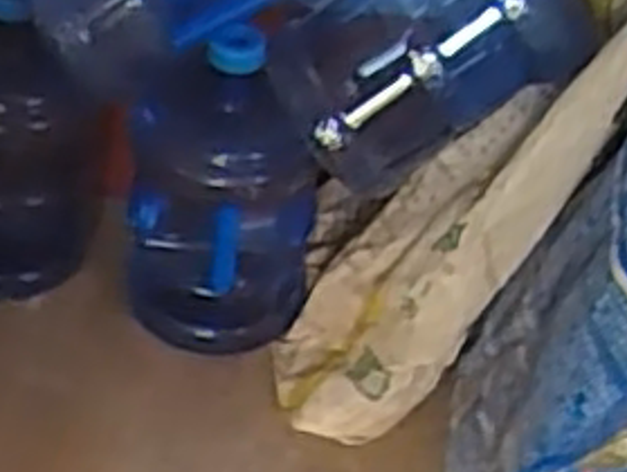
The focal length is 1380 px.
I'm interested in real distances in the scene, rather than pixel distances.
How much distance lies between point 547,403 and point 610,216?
155 millimetres

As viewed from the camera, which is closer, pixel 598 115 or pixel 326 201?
pixel 598 115

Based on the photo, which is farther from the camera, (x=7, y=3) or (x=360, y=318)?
(x=360, y=318)

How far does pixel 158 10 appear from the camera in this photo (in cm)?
128.9

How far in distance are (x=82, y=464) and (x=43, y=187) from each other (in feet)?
0.882

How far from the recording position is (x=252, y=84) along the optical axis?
1317mm

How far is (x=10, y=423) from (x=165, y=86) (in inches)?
14.14

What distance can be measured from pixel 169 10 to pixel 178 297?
11.77 inches

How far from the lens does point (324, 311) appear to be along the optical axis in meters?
1.410

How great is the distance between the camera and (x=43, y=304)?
4.689 ft

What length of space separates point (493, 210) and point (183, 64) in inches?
12.52

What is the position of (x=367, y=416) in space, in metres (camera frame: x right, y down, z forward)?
(0.053, 0.179, 1.385)

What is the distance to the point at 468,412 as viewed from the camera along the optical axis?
133.9 cm

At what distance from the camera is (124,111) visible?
1288 mm

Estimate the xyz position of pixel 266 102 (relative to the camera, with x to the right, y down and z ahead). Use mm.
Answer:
(-45, -128, 1325)

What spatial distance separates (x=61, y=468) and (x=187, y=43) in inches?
16.55

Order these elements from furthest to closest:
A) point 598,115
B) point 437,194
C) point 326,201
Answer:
point 326,201 → point 437,194 → point 598,115

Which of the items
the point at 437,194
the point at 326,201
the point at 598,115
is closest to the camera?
the point at 598,115

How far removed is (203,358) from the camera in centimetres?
143.2

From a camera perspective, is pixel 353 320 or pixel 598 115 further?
pixel 353 320

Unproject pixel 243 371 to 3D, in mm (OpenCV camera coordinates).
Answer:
(-72, 140, 1426)

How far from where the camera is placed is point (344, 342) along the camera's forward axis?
1.390 m

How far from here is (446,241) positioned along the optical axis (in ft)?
4.298
